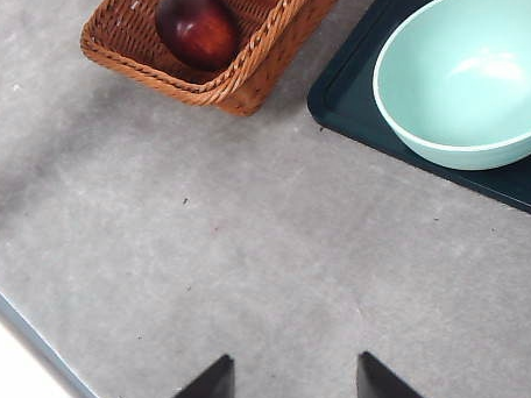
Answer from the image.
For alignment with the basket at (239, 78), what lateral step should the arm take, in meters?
0.038 meters left
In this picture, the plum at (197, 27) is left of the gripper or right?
left
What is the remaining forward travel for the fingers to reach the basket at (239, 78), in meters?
about 0.277 meters
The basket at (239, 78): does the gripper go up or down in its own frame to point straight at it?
up
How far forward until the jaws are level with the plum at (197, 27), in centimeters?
about 34.5 centimeters
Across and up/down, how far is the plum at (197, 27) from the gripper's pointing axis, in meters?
0.076 meters left; 0.082 meters up
